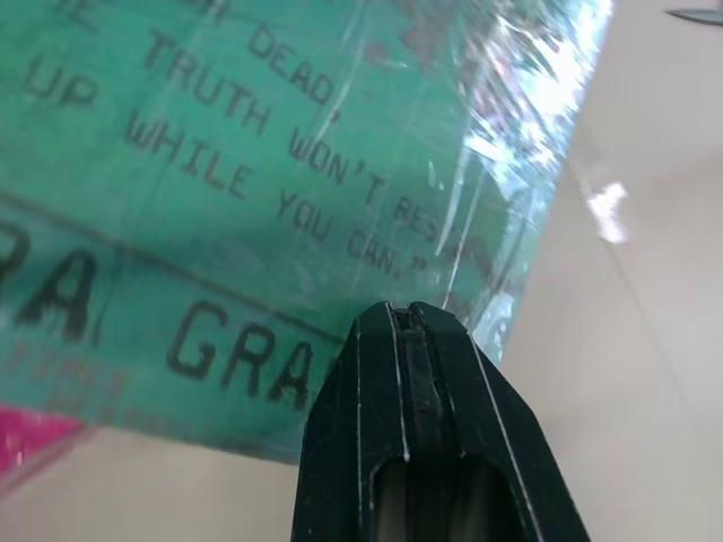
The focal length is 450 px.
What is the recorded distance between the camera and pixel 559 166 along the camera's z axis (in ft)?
0.461

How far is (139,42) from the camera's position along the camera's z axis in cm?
7.5

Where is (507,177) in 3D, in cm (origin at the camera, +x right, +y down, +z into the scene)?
(4.4, -2.7, 12.7)

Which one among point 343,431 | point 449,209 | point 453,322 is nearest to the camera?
point 343,431

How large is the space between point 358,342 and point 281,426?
25mm

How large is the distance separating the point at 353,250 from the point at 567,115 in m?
0.096

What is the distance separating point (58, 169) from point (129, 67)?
2.1 centimetres

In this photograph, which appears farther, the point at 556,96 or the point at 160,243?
the point at 556,96

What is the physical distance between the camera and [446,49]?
11.7cm

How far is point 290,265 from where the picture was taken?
0.092 metres

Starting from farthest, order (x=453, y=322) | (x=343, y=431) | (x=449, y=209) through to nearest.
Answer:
1. (x=449, y=209)
2. (x=453, y=322)
3. (x=343, y=431)

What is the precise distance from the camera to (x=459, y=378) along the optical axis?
6.8 cm

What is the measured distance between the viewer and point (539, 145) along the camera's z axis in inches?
5.34

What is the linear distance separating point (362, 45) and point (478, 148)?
4.1 cm

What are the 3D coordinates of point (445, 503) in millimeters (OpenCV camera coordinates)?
(13, 32, 61)

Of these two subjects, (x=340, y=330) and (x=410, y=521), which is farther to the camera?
(x=340, y=330)

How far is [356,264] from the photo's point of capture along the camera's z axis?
10.1cm

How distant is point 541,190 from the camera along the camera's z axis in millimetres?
134

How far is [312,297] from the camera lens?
9.4 centimetres

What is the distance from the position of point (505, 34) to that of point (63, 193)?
0.124m

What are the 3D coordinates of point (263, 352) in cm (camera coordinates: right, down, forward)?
(-1.8, 1.6, 8.7)

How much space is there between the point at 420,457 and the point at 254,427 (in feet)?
0.123

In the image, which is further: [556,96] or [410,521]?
[556,96]
